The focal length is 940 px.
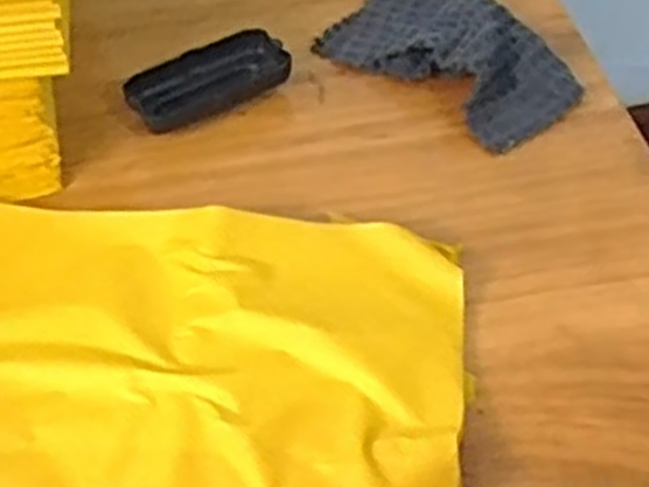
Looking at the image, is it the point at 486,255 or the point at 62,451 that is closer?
the point at 62,451

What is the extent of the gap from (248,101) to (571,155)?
21.8cm

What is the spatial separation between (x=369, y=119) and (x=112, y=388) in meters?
0.259

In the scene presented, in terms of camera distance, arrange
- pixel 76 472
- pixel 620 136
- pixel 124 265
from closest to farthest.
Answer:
1. pixel 76 472
2. pixel 124 265
3. pixel 620 136

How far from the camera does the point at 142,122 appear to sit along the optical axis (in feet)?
2.054

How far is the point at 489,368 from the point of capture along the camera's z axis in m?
0.501

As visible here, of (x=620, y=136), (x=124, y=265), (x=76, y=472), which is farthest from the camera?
(x=620, y=136)

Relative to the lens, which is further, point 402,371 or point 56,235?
point 56,235

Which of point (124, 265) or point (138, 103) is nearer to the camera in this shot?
point (124, 265)

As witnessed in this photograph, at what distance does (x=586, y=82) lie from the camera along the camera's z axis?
2.138 feet

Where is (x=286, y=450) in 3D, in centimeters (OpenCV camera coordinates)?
(-1.9, 10.2, 45.8)

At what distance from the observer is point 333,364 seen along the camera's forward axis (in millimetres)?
488

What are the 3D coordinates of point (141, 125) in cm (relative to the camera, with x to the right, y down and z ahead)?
(-12.2, -7.9, 62.6)

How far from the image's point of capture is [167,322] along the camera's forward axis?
51.2 cm

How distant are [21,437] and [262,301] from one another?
5.71 inches

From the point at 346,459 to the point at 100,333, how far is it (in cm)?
15.7

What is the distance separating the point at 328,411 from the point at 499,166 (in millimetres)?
216

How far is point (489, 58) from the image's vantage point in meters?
0.622

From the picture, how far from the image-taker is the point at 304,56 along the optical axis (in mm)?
676

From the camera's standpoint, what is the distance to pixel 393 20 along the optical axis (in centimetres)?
68.3

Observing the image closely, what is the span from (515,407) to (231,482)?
0.152 meters

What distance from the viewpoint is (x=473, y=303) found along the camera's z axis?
1.720 ft

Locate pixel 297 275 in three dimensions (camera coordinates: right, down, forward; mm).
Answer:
(-16, 18, 525)
